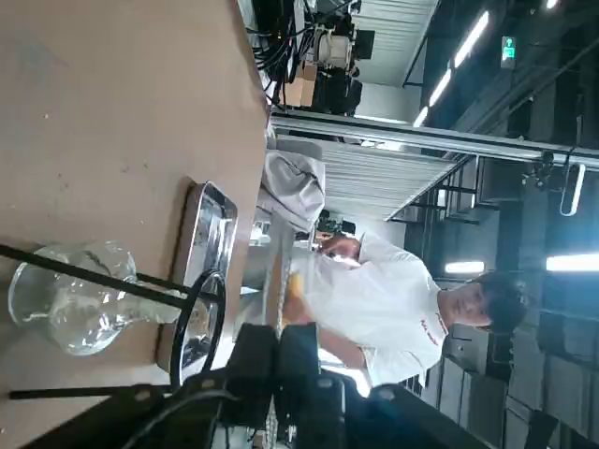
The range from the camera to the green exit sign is 429.8 centimetres.
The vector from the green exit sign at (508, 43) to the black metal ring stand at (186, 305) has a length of 532.4 centimetres.
